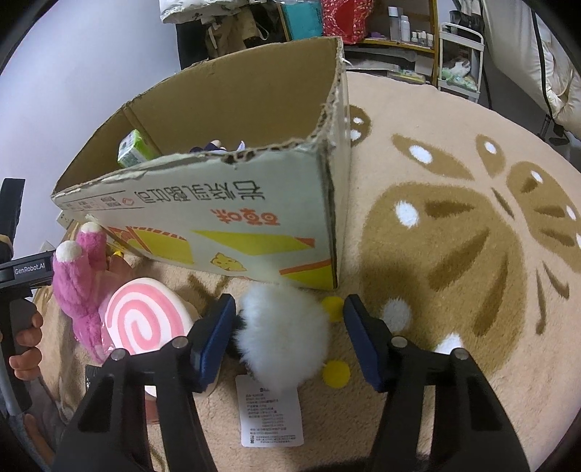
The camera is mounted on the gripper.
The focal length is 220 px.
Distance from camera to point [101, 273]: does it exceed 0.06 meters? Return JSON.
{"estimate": true}
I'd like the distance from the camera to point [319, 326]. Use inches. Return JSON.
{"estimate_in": 4.2}
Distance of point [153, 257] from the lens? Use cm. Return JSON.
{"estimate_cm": 17.1}
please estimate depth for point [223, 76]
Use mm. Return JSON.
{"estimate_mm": 148}
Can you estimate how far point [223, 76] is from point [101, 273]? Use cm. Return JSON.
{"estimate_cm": 18.9}
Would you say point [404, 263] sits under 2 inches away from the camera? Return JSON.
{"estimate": false}
